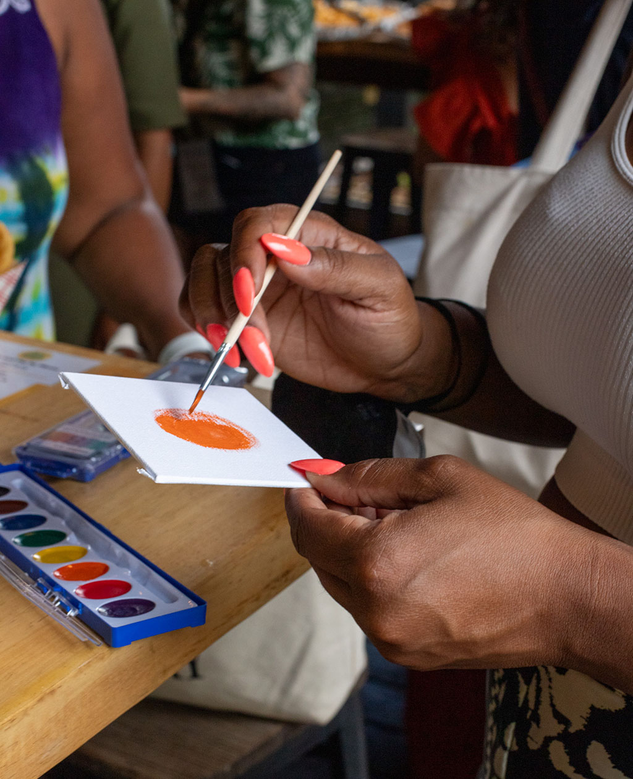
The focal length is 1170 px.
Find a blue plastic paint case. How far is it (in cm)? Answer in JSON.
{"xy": [93, 438], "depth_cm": 64.7}
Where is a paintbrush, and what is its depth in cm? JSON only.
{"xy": [268, 275], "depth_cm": 57.0}
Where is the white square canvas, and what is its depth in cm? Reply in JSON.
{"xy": [188, 455], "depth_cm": 51.0}
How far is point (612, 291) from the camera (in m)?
0.57
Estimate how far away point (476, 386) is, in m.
0.71
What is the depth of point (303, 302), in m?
0.65
